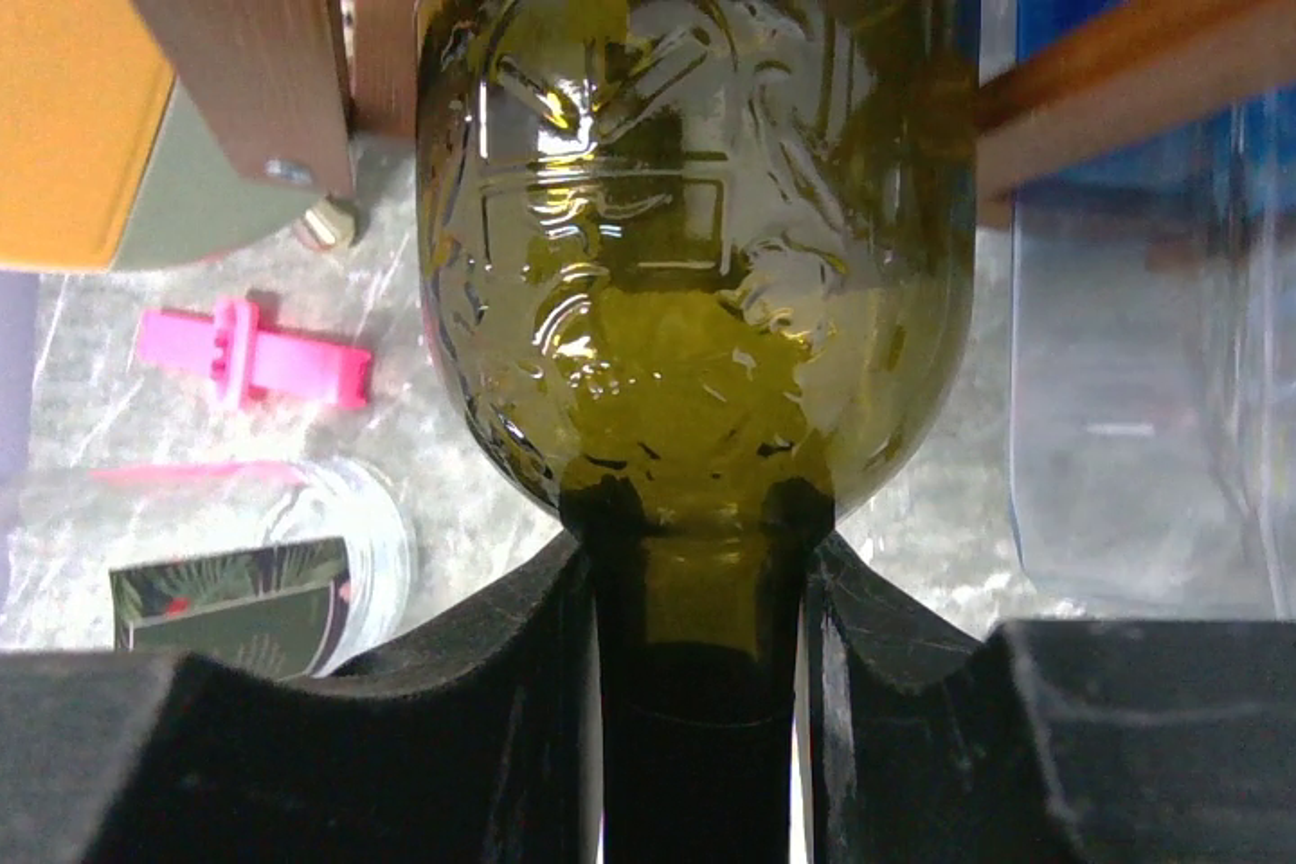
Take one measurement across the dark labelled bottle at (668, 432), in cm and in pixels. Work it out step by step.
Real size ≈ 6.4 cm
Edges: (474, 432), (924, 432)
Size in the image = 924 − 474 = 450 px
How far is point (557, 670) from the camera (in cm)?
9.2
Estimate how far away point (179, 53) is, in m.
0.091
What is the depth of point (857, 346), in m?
0.100
